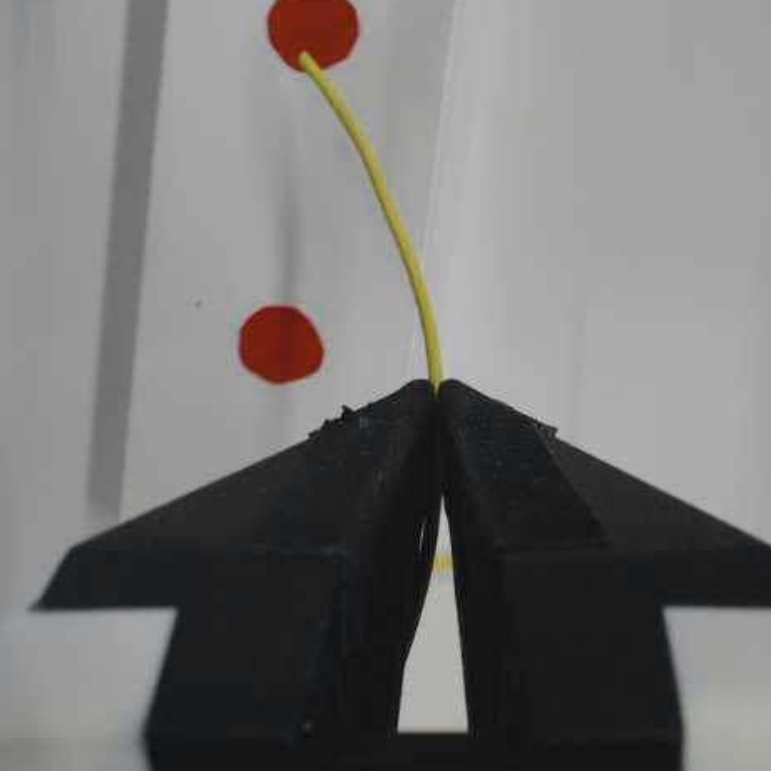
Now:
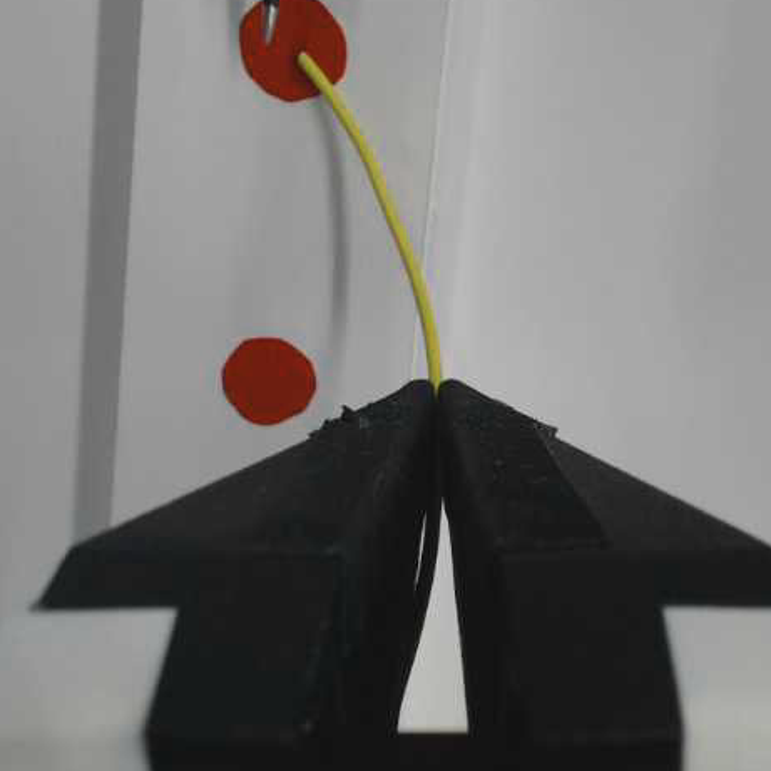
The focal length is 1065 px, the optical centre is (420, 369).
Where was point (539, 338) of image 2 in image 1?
[572, 6]
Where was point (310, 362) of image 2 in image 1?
[352, 3]
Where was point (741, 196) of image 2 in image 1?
out of view
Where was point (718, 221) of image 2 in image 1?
out of view
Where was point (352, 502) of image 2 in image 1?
on the gripper
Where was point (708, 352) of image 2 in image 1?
[734, 22]
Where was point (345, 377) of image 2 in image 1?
[386, 19]
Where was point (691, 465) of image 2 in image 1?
[716, 139]
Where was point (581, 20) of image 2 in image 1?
out of view
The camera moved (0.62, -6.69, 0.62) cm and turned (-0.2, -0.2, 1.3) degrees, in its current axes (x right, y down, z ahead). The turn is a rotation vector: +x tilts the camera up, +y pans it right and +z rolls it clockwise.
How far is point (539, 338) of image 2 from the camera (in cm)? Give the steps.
In image 1: (572, 6)
Lens distortion: small
Corrected for the turn = (572, 6) rotated by (0.2, 0.2, -1.3) degrees = (568, -2)
Disparity in y = -2 - 338 = -340 px
Pixels from centre = -2 - 369 = -371 px
Depth = (focal length · move down - pixels from centre · move ahead) / disparity = (1065 · (-6.69) - (-371) · 0.62) / (-340) = (-7124.85 - (-230.02)) / (-340) = -6894.83 / (-340) = 20.3 cm
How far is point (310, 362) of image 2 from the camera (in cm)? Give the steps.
In image 1: (352, 3)
Lens distortion: small
Corrected for the turn = (352, 3) rotated by (0.2, 0.2, -1.3) degrees = (347, 1)
Disparity in y = 1 - 362 = -361 px
Pixels from centre = 1 - 369 = -368 px
Depth = (focal length · move down - pixels from centre · move ahead) / disparity = (1065 · (-6.69) - (-368) · 0.62) / (-361) = (-7124.85 - (-228.16)) / (-361) = -6896.69 / (-361) = 19.1 cm
